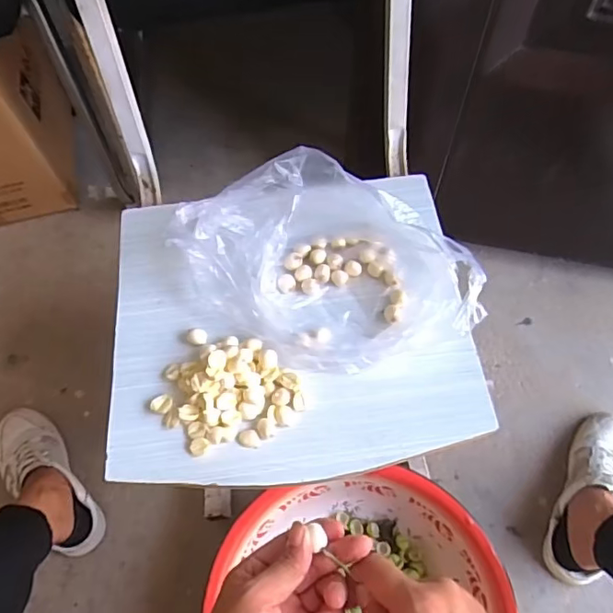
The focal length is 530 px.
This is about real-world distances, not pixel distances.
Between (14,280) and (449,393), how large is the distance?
811mm

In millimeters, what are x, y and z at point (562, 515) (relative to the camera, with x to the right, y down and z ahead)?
(333, 272, 688)

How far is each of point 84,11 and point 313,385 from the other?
383 millimetres

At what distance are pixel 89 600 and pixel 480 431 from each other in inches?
23.36

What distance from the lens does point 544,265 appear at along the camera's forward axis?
0.907 metres

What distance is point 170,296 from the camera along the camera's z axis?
51.7 cm

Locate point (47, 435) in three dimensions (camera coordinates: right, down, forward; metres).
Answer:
(-0.379, 0.189, 0.775)

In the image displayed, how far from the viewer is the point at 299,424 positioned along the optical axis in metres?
0.454

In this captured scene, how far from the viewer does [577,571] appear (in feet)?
2.188

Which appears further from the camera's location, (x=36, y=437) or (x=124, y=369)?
(x=36, y=437)

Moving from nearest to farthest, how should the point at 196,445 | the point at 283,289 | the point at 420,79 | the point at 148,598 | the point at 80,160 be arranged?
1. the point at 196,445
2. the point at 283,289
3. the point at 148,598
4. the point at 420,79
5. the point at 80,160

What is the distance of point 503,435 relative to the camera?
0.793 meters

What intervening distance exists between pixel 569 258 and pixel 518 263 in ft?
0.270

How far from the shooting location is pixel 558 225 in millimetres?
857

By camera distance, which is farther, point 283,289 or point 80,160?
point 80,160

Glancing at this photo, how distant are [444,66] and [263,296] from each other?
1.958ft

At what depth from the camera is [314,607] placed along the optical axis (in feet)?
1.126

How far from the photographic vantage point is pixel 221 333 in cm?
50.1

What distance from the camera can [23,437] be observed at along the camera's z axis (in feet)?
2.529

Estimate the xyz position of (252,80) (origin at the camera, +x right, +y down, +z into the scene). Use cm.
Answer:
(-10.1, -42.2, 98.8)

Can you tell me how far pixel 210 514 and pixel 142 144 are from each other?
1.562ft

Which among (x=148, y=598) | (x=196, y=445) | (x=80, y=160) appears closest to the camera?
(x=196, y=445)

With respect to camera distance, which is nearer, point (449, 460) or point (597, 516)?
point (597, 516)
